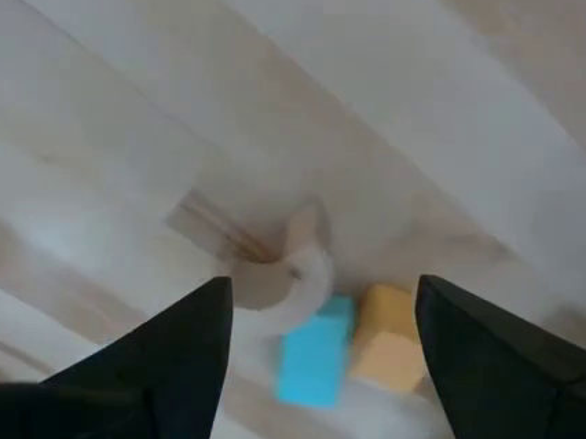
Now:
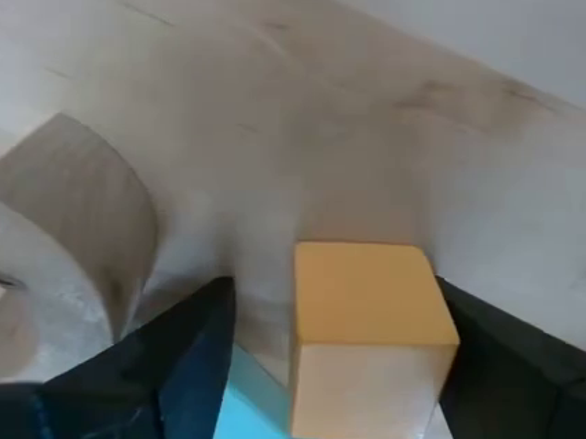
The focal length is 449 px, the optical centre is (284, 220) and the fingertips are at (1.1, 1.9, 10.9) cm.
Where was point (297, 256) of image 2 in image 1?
[376, 290]
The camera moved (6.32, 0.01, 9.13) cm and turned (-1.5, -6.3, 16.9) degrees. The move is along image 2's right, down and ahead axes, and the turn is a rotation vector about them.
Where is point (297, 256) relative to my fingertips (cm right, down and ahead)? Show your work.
Match in image 1: (376, 290)
Lens distortion: small
With the camera's turn undone = (376, 290) rotated by (1.5, 6.3, -16.9) degrees = (443, 242)
Disparity in x = 443 - 297 = 146 px
Pixels from centre = 443 - 284 = 159 px
Depth = (focal length * move right - pixels from centre * move ahead) / disparity = (449 * 6.32 - 159 * 9.13) / 146 = (2837.68 - 1451.67) / 146 = 1386.01 / 146 = 9.5 cm
Right of the camera = (x - centre x) * depth / focal length = (297 - 284) * 9.5 / 449 = 0.3 cm
Down from the camera = (y - centre y) * depth / focal length = (256 - 220) * 9.5 / 449 = 0.8 cm
Offset = (right, down, depth) - fingertips = (0.3, 0.8, 9.5) - (1.1, 1.9, 10.9) = (-0.8, -1.1, -1.4) cm
Between the fingers? maybe
